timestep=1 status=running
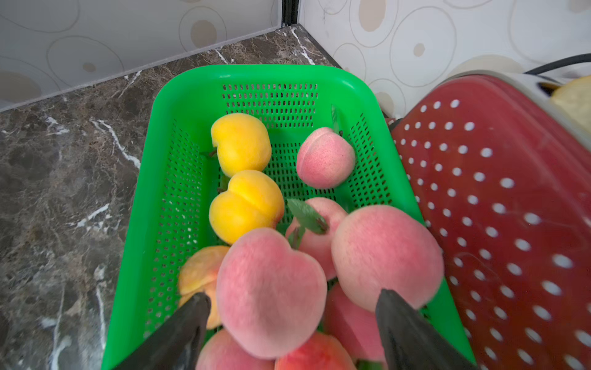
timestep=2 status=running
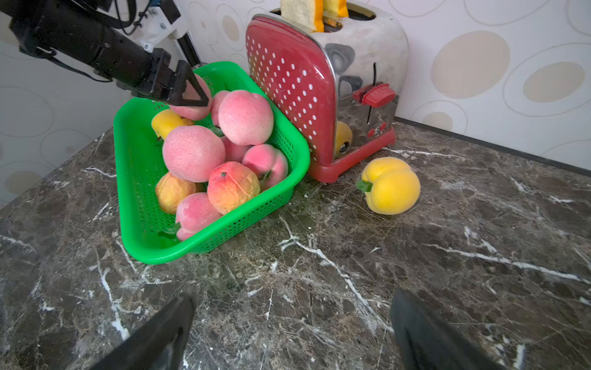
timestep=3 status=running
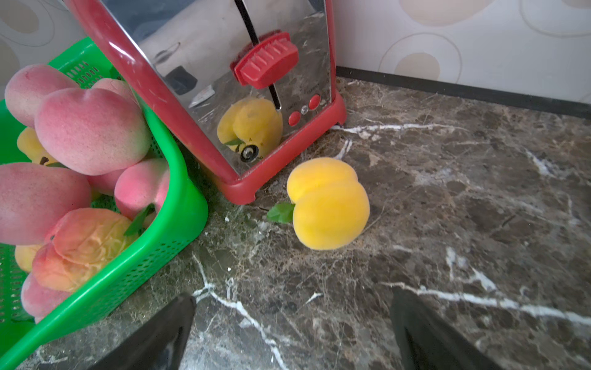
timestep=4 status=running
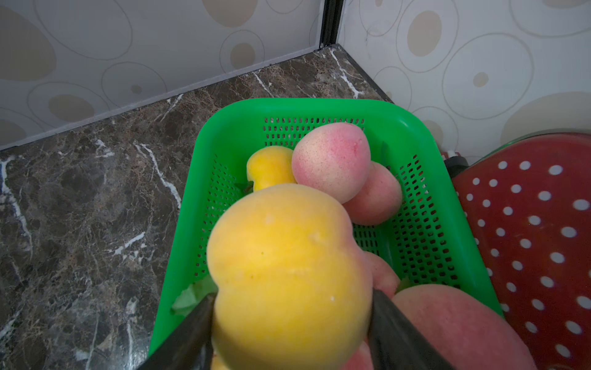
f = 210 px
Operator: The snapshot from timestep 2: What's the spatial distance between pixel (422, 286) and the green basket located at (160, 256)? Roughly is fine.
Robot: approximately 33 cm
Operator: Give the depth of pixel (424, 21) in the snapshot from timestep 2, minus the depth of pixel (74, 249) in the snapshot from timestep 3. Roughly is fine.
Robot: 17 cm
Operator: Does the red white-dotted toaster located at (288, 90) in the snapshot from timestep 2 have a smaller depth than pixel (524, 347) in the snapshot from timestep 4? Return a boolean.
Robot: false
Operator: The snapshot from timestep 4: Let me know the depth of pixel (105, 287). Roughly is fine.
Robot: approximately 25 cm
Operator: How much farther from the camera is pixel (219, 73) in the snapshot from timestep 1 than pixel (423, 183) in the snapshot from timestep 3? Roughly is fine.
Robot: 4 cm
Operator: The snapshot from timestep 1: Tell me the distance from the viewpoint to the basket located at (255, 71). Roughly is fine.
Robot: approximately 27 cm
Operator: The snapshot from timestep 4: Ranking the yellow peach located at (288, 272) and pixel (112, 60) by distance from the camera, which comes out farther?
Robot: pixel (112, 60)
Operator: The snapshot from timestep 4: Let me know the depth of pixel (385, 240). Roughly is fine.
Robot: approximately 27 cm
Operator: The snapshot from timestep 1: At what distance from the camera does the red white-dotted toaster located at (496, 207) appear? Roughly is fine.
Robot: approximately 15 cm
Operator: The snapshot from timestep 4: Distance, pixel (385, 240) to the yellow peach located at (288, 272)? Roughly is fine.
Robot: approximately 24 cm
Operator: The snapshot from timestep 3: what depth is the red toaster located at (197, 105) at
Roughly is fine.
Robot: approximately 15 cm
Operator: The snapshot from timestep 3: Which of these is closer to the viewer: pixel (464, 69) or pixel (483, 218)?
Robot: pixel (483, 218)
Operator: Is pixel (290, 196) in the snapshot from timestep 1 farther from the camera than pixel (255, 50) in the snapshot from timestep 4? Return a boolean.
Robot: false
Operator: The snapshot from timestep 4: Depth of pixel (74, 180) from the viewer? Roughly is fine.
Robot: approximately 30 cm
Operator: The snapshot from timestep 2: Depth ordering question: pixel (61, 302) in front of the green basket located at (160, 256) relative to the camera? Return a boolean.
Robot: false
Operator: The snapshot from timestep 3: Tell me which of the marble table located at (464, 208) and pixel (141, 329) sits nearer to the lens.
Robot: pixel (141, 329)
